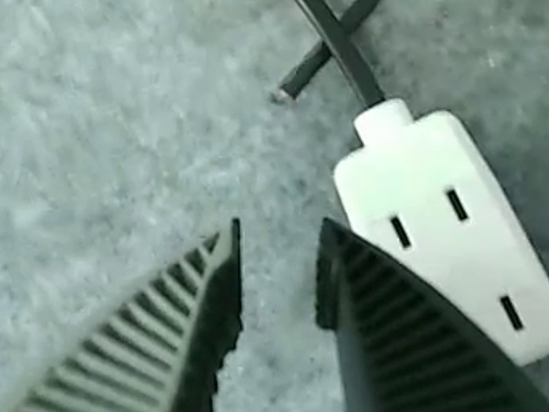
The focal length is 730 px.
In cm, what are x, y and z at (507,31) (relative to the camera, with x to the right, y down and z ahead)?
(5.2, -3.8, 15.5)

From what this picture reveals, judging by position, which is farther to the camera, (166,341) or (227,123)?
(227,123)

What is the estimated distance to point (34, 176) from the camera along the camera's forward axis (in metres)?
0.191

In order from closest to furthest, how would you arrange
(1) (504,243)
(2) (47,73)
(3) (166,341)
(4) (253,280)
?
1. (3) (166,341)
2. (1) (504,243)
3. (4) (253,280)
4. (2) (47,73)

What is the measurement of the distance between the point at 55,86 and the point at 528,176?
120mm

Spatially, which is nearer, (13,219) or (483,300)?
(483,300)

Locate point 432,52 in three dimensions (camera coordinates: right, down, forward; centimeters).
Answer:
(3.6, -3.5, 16.0)

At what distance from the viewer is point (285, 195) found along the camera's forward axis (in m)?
0.169

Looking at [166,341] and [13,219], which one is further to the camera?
[13,219]

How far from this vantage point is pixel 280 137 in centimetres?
17.1

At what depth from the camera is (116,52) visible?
0.186 meters

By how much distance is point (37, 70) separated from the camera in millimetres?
192

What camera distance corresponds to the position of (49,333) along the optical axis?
0.613 feet

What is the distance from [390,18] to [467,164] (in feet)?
0.151

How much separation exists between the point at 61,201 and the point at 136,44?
4.4 centimetres

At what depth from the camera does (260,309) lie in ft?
0.556

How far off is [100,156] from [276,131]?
1.83 inches

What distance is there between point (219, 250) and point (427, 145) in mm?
46

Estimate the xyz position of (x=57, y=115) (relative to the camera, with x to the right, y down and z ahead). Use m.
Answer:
(-0.056, -0.024, 0.190)

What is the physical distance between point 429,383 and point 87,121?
119mm

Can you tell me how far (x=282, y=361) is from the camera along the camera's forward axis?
167mm

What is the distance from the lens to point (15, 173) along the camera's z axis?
19.3 cm

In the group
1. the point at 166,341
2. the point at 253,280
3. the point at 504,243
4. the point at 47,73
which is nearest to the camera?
the point at 166,341
